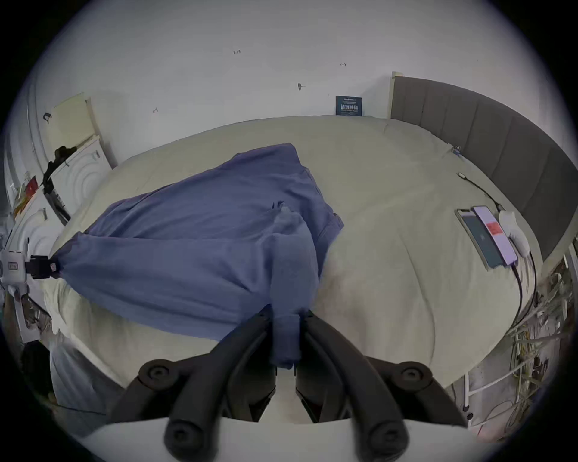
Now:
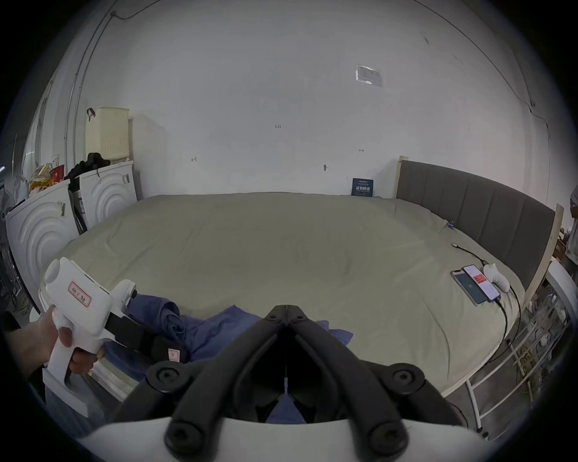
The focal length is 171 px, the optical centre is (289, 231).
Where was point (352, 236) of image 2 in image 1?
[315, 155]
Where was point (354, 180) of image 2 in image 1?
[337, 97]
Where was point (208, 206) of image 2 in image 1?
[167, 153]
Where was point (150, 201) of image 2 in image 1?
[122, 166]
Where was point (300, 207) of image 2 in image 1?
[263, 131]
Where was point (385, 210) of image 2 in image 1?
[372, 128]
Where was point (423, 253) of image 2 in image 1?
[417, 178]
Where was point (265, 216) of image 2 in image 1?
[217, 148]
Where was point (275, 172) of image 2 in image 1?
[241, 100]
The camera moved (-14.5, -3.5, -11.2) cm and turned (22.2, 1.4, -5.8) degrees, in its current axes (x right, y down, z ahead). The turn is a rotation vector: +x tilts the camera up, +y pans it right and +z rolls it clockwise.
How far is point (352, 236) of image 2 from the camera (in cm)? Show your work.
Match in image 1: (315, 155)
Lens distortion: too large to triangulate
Estimated depth ≈ 54.2 cm
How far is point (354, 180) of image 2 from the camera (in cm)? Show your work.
Match in image 1: (337, 97)
Lens distortion: too large to triangulate
Estimated depth ≈ 118.0 cm
